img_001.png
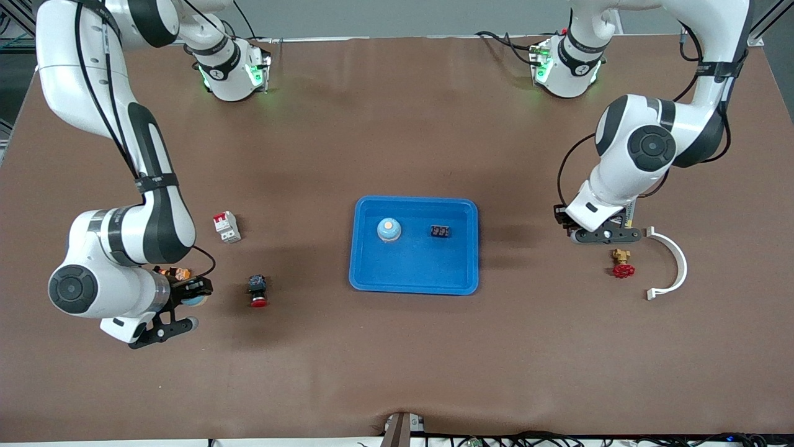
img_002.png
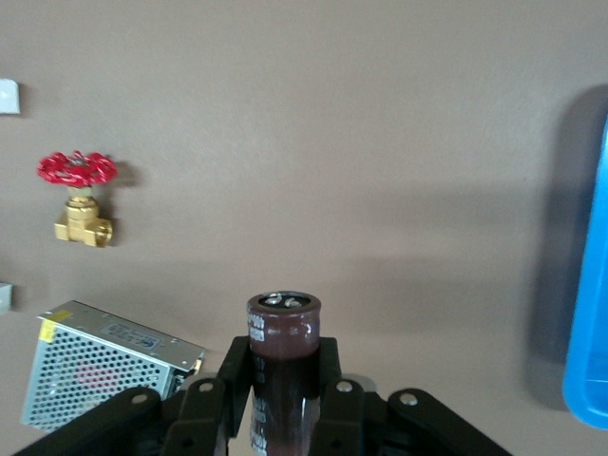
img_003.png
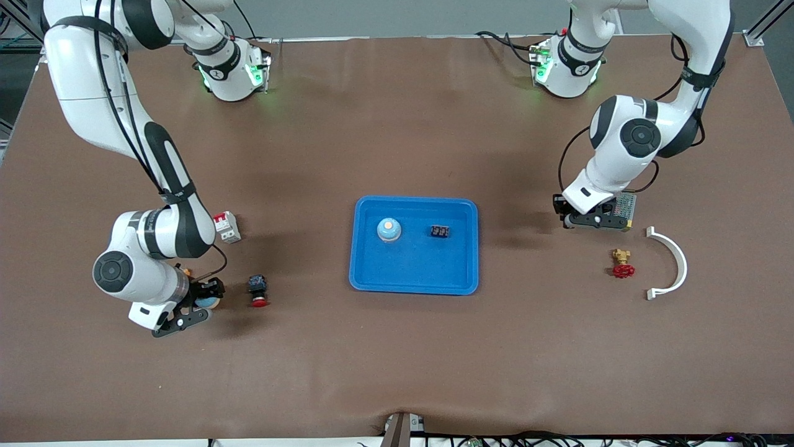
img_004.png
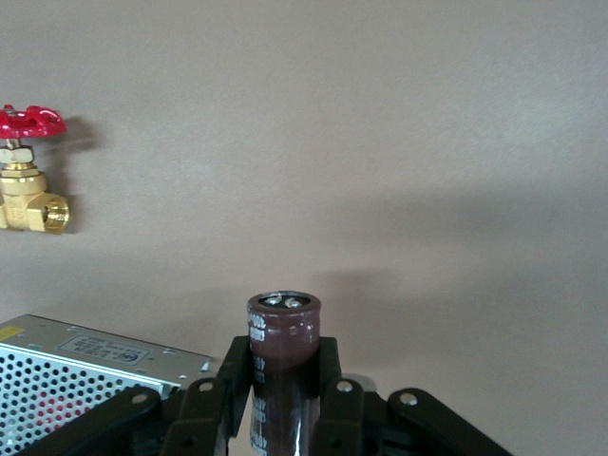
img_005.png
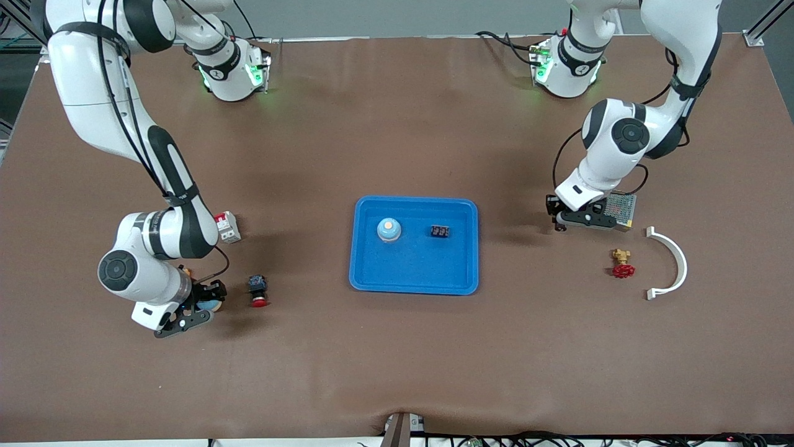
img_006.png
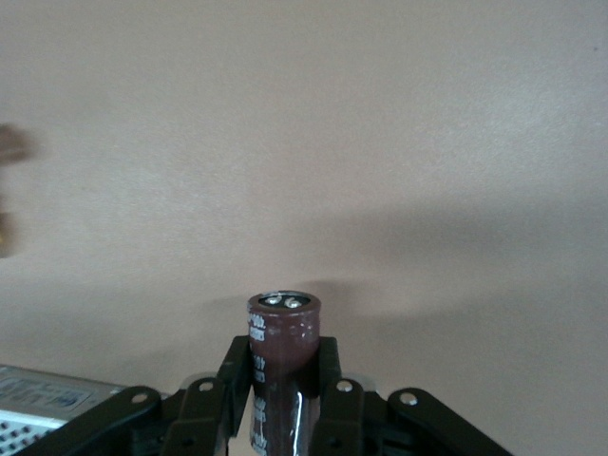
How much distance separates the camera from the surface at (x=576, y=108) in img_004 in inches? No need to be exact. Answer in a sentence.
Its depth is about 9 inches.

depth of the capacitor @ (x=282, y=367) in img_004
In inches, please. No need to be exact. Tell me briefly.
Looks like 5 inches.

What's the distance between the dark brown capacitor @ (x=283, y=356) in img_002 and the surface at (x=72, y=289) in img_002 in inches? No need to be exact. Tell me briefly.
About 11 inches, straight-line.

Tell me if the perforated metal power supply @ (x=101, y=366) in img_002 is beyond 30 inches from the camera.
No.

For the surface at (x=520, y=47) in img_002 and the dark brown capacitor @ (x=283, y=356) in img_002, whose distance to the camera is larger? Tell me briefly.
The surface at (x=520, y=47) in img_002, by depth.

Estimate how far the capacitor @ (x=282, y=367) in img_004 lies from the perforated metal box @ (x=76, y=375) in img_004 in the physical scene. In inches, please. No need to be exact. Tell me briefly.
~6 inches

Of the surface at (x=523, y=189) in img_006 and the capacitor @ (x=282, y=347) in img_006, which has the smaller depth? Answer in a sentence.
The capacitor @ (x=282, y=347) in img_006 is in front.

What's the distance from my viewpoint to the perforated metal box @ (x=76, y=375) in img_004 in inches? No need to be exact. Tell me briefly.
8 inches.

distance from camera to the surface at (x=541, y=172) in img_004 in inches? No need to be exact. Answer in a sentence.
Its depth is about 9 inches.

